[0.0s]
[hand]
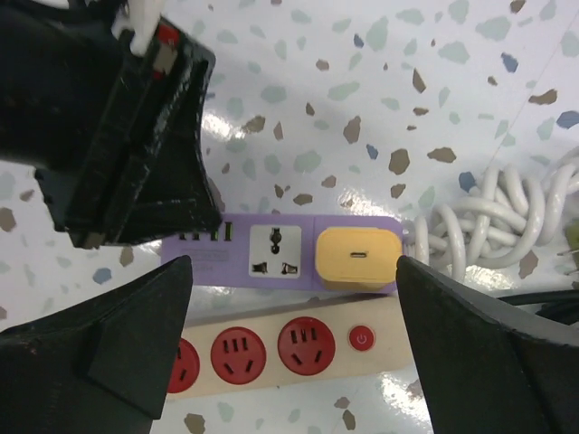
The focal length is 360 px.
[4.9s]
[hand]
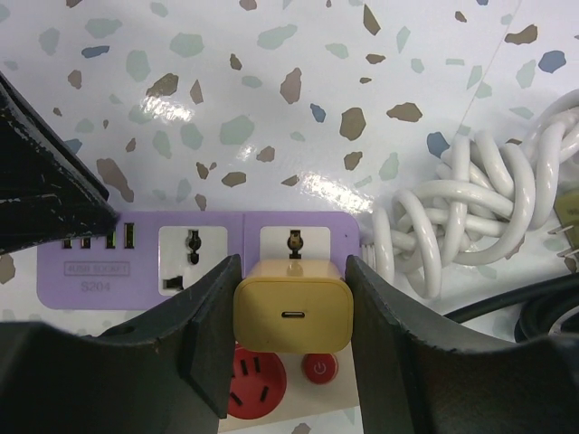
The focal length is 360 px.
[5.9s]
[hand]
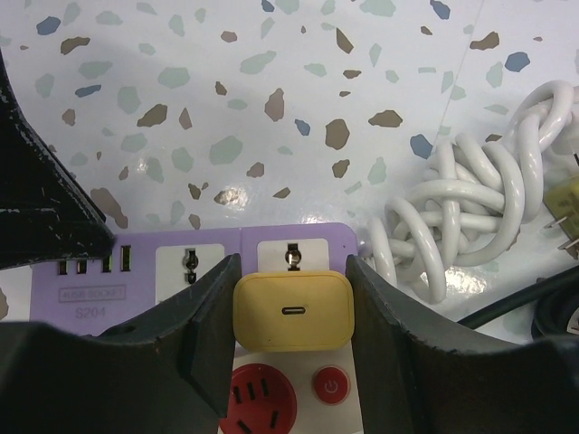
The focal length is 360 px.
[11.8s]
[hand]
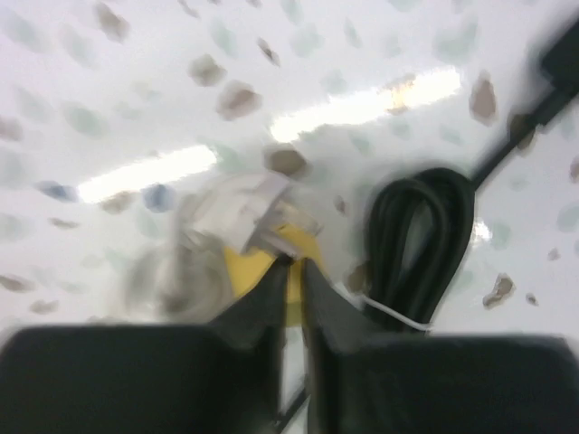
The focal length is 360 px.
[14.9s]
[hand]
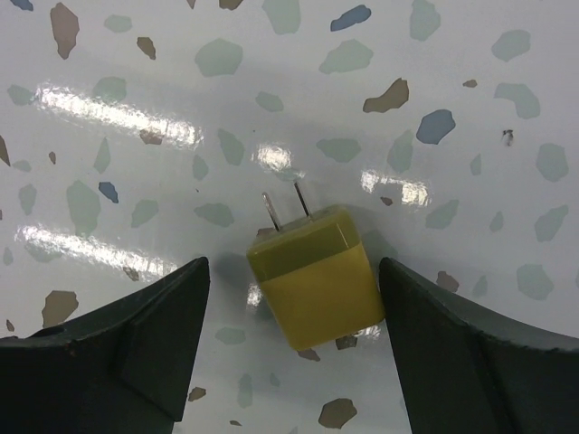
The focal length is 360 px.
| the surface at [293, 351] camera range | 6 inches |
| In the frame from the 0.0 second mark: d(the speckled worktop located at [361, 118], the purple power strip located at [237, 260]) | 5 inches |
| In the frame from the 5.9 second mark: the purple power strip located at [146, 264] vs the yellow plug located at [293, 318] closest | the yellow plug |
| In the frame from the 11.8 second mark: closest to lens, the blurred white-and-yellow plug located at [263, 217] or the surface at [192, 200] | the blurred white-and-yellow plug located at [263, 217] |
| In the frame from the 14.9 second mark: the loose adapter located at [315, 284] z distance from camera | 5 inches |
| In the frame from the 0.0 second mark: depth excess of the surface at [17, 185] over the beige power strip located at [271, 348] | 2 inches |
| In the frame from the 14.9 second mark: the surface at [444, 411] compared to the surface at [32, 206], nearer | the surface at [444, 411] |
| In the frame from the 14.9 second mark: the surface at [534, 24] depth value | 5 inches |
